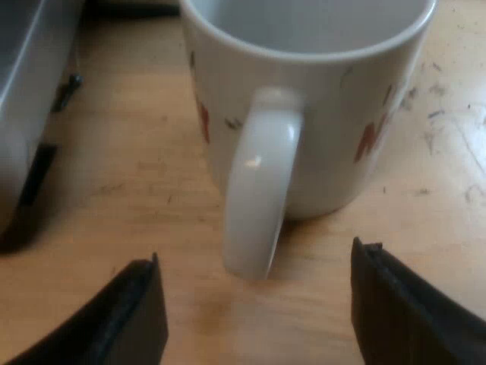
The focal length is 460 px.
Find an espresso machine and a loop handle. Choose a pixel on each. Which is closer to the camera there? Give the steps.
Espresso machine: at (23, 114), depth ≈ 19.1 cm
Loop handle: at (258, 190), depth ≈ 12.7 cm
Compare the depths: 12.7 < 19.1
Closer to the camera: loop handle
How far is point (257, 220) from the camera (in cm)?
13.1
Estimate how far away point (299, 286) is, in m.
0.191
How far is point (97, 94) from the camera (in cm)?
25.1
